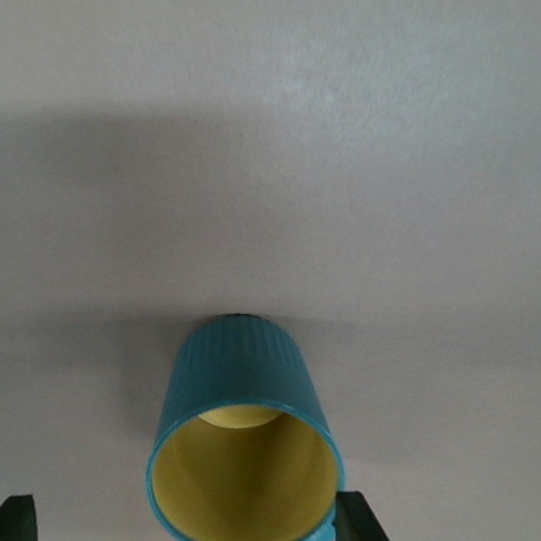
Are my fingertips within 60 millimeters of the cup at (243, 440)?

No

